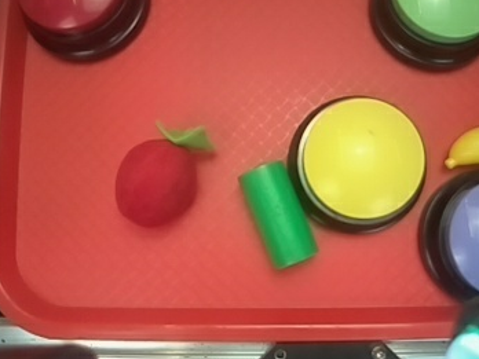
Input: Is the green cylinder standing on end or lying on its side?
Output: The green cylinder is lying on its side.
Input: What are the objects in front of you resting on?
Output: They are resting on a red tray with a raised rim.
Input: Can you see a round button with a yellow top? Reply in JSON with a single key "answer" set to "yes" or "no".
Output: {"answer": "yes"}
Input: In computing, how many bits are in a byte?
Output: Eight bits
Input: Check the length of the green cylinder at (277, 216). In centimetres, please.
Output: about 6.1cm
